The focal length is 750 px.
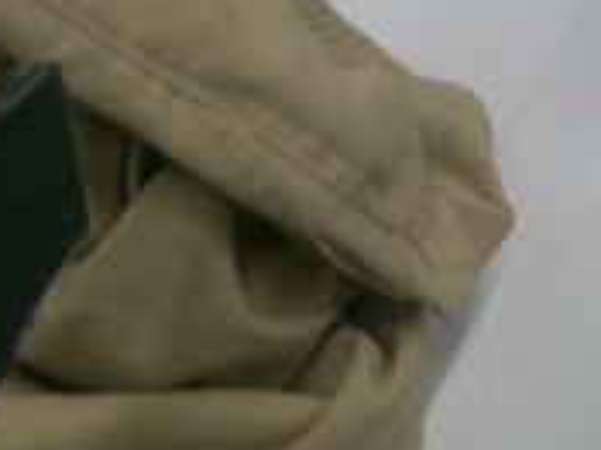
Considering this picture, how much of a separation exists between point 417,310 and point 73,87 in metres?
0.096

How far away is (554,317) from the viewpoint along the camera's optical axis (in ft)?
0.780

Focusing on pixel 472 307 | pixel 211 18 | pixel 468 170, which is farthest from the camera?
pixel 472 307

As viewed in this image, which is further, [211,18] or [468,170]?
[468,170]

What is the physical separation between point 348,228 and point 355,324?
0.036 metres

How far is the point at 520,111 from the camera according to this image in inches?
10.76

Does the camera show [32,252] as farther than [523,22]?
No

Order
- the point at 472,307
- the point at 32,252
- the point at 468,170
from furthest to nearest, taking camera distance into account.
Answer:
the point at 472,307 → the point at 468,170 → the point at 32,252

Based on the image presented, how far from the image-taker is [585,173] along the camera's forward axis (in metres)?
0.266

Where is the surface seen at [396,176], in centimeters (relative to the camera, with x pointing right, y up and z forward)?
(2.1, 1.0, 15.9)

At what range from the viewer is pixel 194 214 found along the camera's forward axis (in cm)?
14.7

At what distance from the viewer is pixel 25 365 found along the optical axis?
155mm

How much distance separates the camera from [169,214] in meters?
0.144

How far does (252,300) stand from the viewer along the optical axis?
0.513 ft

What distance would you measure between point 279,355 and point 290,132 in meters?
0.048

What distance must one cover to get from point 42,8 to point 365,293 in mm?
96

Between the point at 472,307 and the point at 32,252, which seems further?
the point at 472,307

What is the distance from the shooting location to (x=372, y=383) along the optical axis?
0.540 feet

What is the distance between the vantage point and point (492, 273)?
9.50 inches

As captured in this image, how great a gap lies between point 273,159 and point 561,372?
13.8 cm

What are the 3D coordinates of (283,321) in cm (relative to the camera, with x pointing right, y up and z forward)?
(-0.3, -1.9, 15.8)

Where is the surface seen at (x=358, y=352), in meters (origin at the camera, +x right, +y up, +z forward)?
(0.013, -0.028, 0.166)
